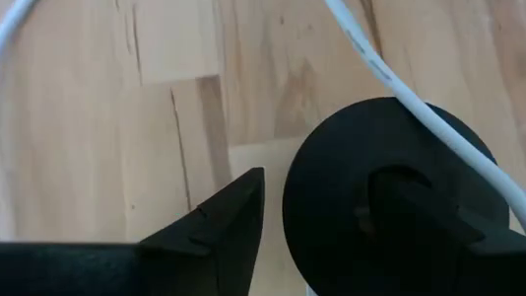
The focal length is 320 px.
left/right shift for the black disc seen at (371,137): right by 0.015 m
